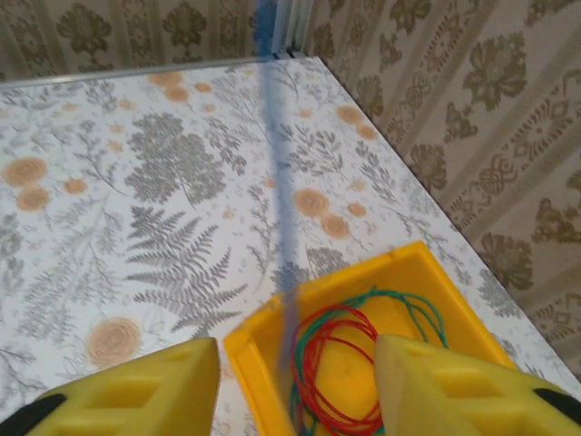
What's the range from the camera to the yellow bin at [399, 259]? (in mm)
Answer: approximately 291 millimetres
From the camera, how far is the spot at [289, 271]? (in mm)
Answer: approximately 354 millimetres
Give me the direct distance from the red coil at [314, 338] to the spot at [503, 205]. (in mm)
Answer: approximately 240 millimetres
